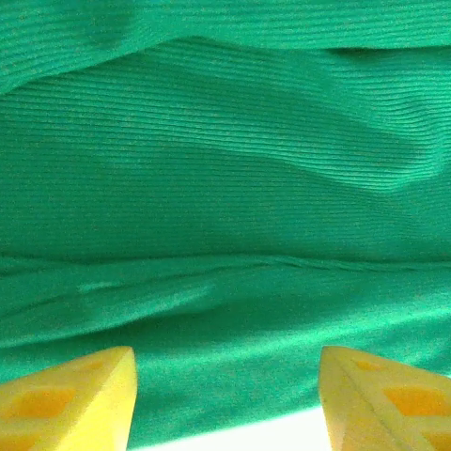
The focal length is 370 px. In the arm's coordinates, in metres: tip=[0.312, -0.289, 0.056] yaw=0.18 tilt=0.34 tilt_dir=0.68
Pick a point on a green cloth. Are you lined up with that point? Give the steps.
Green cloth: pixel (225, 188)
Going straight down, the gripper lands at: (200, 310)
Gap right in the image ≈ 0.009 m
Gap up in the image ≈ 0.040 m
Image right, in the arm's axes = (cos(yaw), sin(yaw)) = (cos(0.18), sin(0.18)) = (0.984, 0.179)
Image up, in the arm's axes = (-sin(yaw), cos(yaw)) = (-0.179, 0.984)
Move = gap right × image right + gap up × image up = 0.009 × (0.984, 0.179) + 0.040 × (-0.179, 0.984) = (0.002, 0.041) m
Target = tip + move = (0.312, -0.289) + (0.002, 0.041) = (0.314, -0.248) m
Distance to move = √(0.002² + 0.041²) = 0.041 m
Lined up (within 0.02 m)? 0.041 ≥ 0.02, so no
